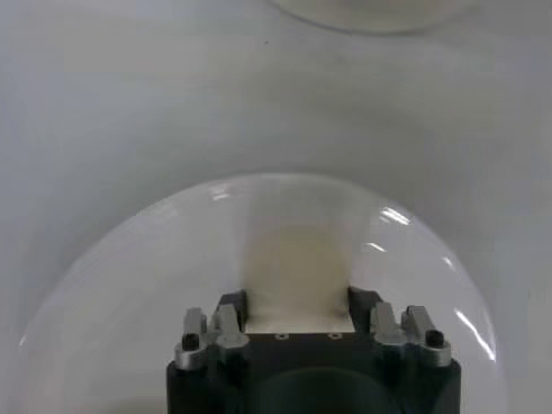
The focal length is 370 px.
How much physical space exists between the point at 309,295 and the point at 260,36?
0.571 ft

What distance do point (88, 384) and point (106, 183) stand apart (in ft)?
0.397

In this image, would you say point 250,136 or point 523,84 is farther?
point 523,84

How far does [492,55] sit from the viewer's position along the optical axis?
0.918 ft

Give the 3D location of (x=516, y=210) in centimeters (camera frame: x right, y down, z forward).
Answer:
(18.7, 0.3, 28.2)

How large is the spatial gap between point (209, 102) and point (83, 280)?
0.434 feet

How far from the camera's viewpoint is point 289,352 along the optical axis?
5.94 inches

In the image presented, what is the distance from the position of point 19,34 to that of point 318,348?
24.7cm

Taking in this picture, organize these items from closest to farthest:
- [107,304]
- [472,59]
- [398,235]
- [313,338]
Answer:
[313,338] → [107,304] → [398,235] → [472,59]

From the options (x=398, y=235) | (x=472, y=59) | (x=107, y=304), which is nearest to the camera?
(x=107, y=304)

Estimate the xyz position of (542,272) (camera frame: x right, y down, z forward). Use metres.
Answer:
(0.210, 0.052, 0.285)

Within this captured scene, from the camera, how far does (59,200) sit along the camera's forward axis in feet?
0.745

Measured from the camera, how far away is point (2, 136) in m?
0.222

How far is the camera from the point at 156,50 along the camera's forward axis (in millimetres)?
238

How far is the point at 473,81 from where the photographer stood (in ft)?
0.908

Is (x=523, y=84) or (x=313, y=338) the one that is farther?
(x=523, y=84)

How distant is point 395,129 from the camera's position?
0.266 meters

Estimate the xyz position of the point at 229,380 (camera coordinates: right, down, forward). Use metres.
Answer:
(-0.018, 0.067, 0.141)

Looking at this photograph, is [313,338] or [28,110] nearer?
[313,338]

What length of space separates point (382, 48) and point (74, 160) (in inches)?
8.66

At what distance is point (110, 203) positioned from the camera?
23.2cm

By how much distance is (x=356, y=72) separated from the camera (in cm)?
26.1
